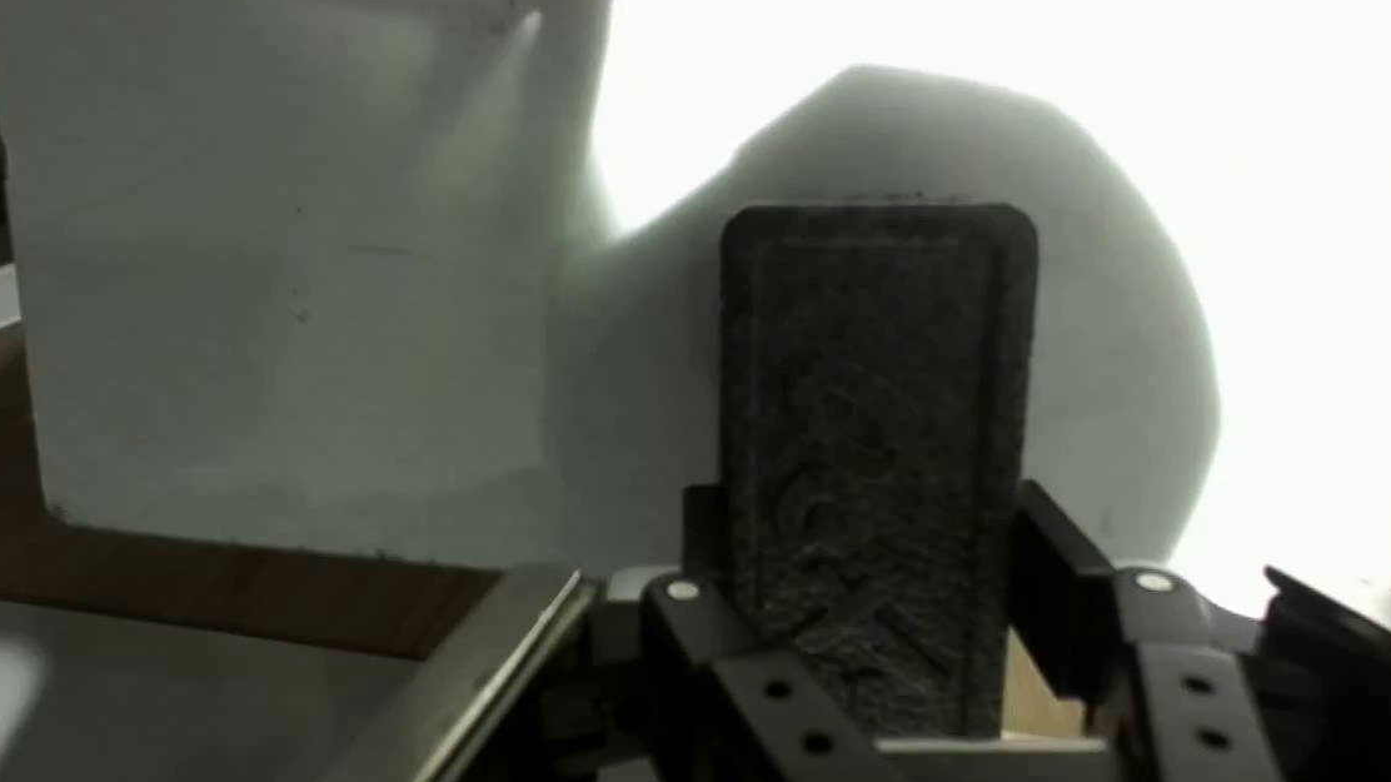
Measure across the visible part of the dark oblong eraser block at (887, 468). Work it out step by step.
Actual size ~ 5.0 cm
Edges: (722, 467), (1020, 470)
Size in the image = sqrt((1020 - 722)**2 + (470 - 467)**2) = 298 px
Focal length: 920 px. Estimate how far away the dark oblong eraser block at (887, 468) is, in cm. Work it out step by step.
Depth = focal length * actual size / size in the image = 920 * 5.0 / 298 = 15.4 cm
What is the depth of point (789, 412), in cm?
15.7
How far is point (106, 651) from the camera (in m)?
0.415
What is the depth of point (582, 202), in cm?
18.6
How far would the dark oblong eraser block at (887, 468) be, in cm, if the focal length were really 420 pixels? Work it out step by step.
Depth = focal length * actual size / size in the image = 420 * 5.0 / 298 = 7.0 cm
